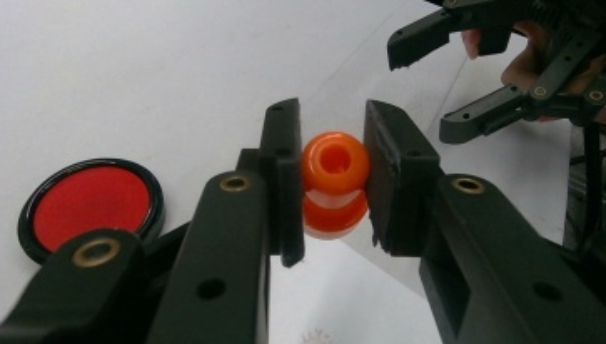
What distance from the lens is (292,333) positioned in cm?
17.8

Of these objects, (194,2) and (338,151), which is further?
(194,2)

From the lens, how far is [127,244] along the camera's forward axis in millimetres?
62

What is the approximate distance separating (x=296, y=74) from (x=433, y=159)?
0.239 m

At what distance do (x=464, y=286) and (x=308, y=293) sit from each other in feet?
0.416

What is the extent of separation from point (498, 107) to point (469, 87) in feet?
0.542

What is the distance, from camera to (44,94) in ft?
0.829

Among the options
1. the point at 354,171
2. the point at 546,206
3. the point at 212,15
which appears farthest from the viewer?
the point at 212,15

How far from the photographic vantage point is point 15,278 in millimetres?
177

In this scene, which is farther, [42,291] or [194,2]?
[194,2]

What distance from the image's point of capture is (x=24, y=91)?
0.252 m

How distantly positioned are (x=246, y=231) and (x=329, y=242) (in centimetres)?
15.2

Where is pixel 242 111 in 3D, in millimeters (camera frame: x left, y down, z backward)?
(44, -45, -270)

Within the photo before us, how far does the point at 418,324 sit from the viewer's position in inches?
7.43

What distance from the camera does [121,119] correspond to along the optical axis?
9.77 inches

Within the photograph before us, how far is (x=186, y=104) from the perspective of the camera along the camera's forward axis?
0.266 m

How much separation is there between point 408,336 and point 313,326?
49 mm

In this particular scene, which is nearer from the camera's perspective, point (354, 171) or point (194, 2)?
point (354, 171)

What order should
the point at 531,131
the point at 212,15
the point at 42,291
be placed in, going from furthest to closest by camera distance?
the point at 212,15, the point at 531,131, the point at 42,291

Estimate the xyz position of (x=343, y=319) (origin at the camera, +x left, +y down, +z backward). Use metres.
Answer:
(-0.021, 0.075, -0.185)

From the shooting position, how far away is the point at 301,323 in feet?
0.596

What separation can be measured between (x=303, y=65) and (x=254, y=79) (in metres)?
0.047

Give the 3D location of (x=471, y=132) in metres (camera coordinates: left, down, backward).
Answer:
(-0.086, -0.020, -0.182)
